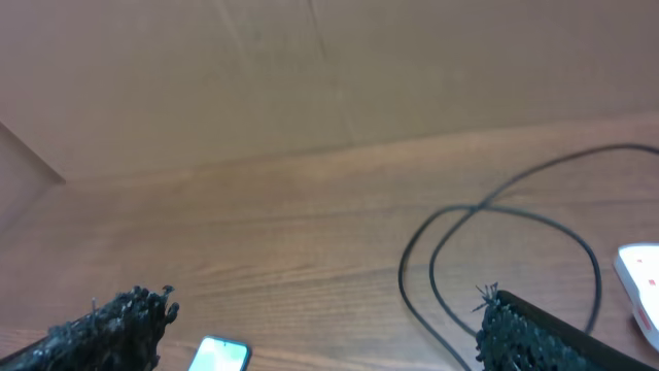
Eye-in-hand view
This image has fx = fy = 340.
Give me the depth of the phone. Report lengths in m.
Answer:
0.412
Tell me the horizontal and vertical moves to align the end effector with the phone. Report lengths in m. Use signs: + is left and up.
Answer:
[0.130, -0.293]
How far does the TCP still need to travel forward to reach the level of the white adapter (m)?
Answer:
0.197
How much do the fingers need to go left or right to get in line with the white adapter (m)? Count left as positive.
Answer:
-0.306
